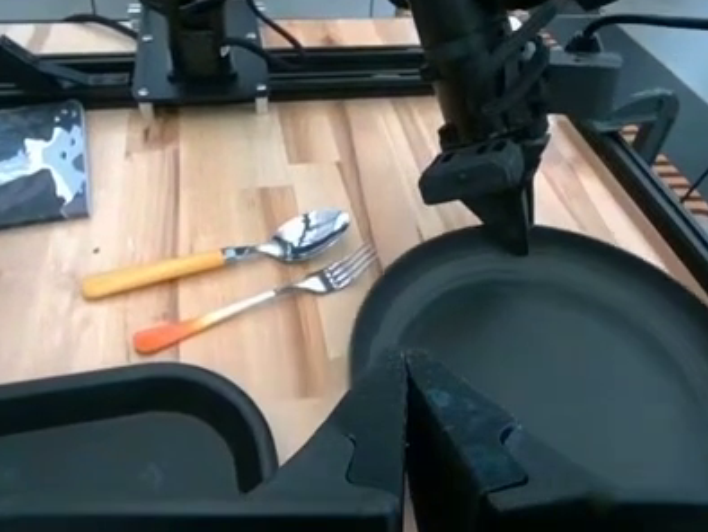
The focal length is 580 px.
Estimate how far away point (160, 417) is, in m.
0.33
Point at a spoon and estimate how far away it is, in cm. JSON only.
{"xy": [309, 232], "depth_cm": 42.6}
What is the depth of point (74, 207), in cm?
44.1
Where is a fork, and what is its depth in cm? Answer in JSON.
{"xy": [333, 277], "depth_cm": 41.8}
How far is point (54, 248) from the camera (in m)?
0.42
